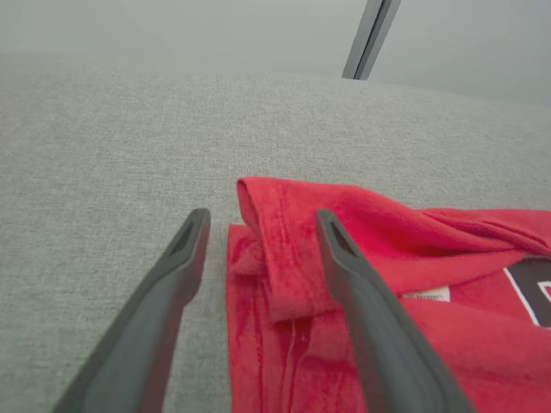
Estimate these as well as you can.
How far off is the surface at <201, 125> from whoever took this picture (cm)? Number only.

21.1

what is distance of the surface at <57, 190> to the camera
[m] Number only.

0.154

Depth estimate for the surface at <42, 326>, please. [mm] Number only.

112

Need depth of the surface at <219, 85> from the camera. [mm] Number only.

261

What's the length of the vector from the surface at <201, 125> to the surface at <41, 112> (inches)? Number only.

4.7

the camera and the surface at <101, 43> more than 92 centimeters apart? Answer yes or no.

no

